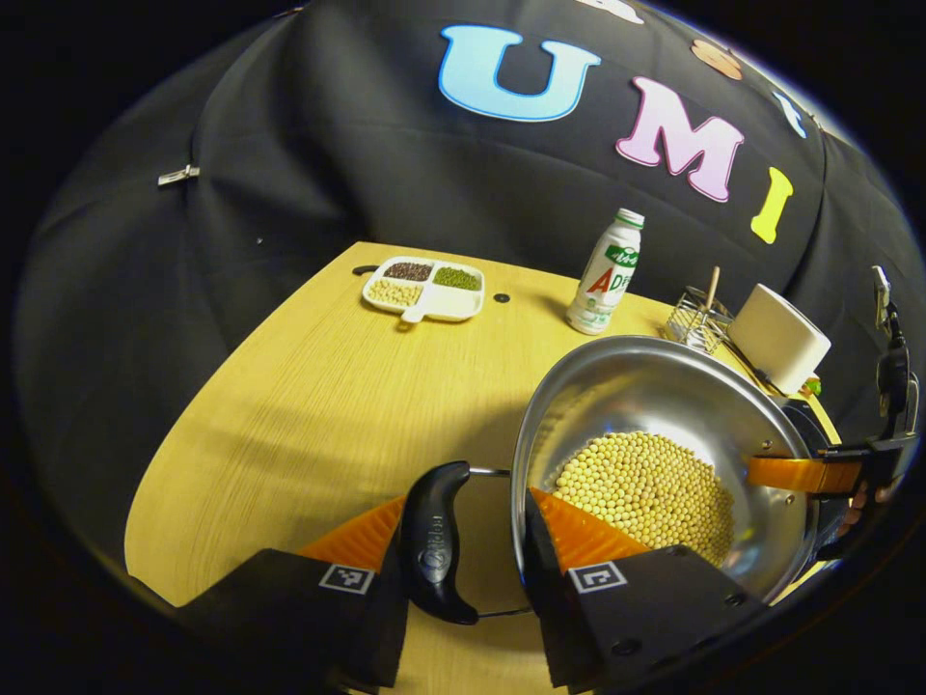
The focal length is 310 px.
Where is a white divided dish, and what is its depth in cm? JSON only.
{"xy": [445, 302], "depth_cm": 39.1}
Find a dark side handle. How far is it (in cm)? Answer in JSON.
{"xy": [427, 532], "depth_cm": 9.3}
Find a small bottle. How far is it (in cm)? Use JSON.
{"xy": [615, 254], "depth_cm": 34.8}
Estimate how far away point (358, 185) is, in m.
0.49
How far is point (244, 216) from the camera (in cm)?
45.9
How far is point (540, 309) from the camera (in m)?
0.46
